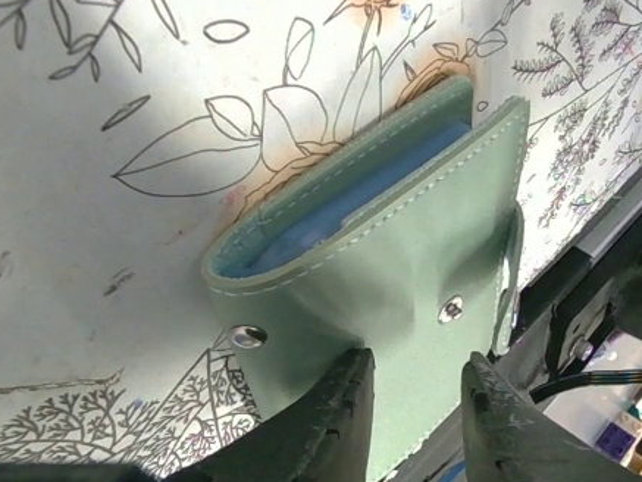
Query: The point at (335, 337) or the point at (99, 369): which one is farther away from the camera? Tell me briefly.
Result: Farther: the point at (335, 337)
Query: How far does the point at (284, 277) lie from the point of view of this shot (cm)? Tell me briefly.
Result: I'd estimate 11.5 centimeters.
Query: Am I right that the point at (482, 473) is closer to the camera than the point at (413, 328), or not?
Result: yes
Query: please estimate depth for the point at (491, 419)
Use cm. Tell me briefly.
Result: Roughly 9.4 centimeters.
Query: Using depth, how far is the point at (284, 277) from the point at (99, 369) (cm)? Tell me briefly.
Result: approx 3.5 centimeters
